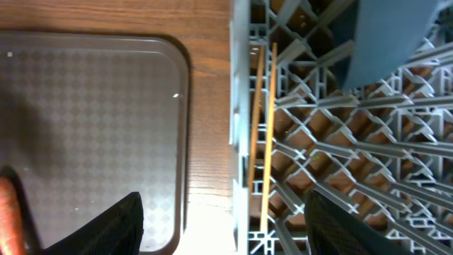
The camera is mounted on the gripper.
<question>What's the straight-line gap from fingertip to the carrot seen at (11, 231), in cm?</question>
<answer>34.7</answer>
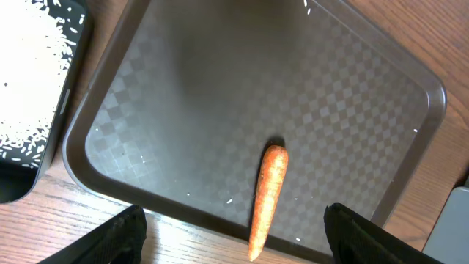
<question>What's the straight-line gap from fingertip to the carrot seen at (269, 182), in cm?</question>
<answer>17.8</answer>
